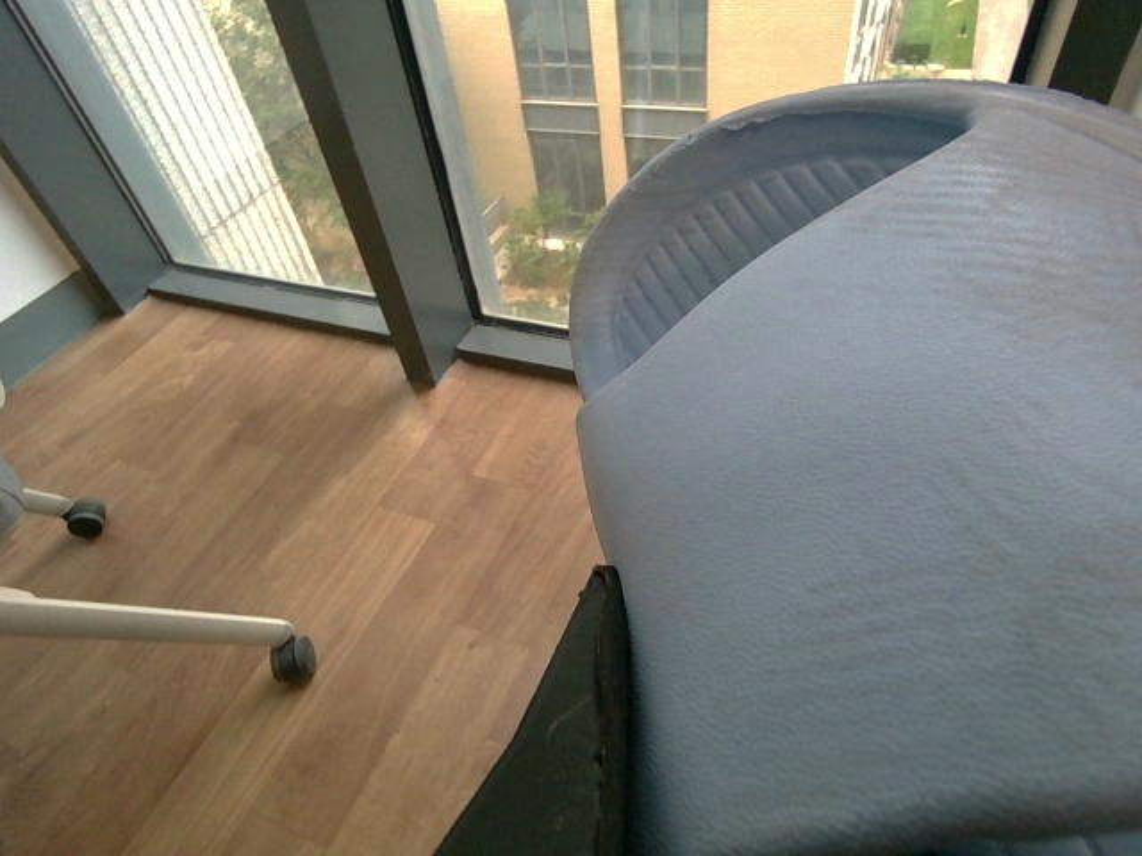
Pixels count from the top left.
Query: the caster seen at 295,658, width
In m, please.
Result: Around 0.053 metres across.
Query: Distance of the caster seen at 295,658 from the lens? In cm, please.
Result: It's about 84.4 centimetres away.
